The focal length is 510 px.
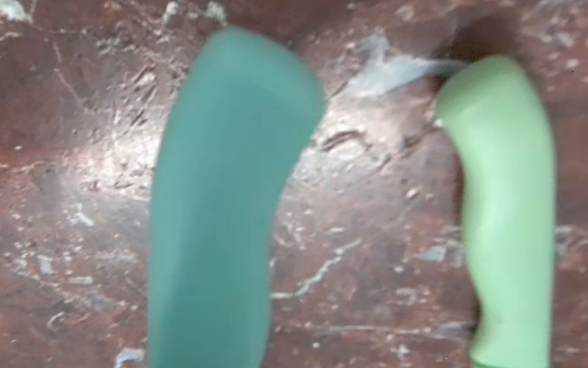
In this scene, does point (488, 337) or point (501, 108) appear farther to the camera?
point (488, 337)

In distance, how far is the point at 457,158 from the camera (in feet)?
0.429

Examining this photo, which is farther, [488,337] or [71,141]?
[488,337]

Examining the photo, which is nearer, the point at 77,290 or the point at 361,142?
the point at 361,142

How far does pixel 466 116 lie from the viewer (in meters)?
0.114

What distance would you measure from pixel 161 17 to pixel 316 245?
2.80 inches

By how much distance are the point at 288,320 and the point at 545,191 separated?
0.076 m

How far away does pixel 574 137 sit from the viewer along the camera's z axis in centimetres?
12.8

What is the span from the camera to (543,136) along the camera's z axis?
0.116 metres

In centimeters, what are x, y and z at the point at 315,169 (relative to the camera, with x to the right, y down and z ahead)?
(0.4, -0.4, 13.1)

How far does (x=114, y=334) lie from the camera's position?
0.167 meters

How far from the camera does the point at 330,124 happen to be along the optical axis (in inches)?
4.90

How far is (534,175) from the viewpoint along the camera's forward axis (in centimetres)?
12.1

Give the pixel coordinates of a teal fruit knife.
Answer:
(214,218)

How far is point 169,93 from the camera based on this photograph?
0.389 ft

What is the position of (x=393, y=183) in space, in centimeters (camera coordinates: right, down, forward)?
(2.3, -0.1, 13.4)

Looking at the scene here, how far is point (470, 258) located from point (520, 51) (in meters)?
0.049

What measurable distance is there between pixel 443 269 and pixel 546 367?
1.50 inches
